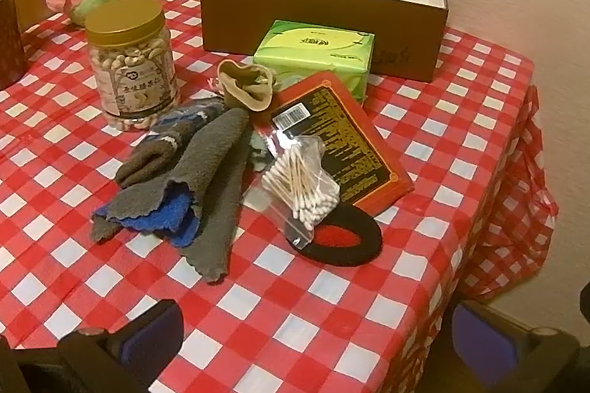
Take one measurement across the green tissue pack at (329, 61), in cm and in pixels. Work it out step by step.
Physical span ≈ 13.1 cm
Edges: (258, 48), (369, 69)
Span in pixels = √((369 − 258)² + (69 − 48)²) = 113 px
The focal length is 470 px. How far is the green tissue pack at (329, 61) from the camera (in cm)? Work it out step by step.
Distance = focal length × physical span ÷ span in pixels = 470 × 13.1 ÷ 113 = 54.5 cm
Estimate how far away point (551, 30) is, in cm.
70.0
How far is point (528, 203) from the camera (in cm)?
89.2
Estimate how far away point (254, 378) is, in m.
0.335
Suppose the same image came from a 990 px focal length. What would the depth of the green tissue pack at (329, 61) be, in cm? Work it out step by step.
Distance = focal length × physical span ÷ span in pixels = 990 × 13.1 ÷ 113 = 114.8 cm
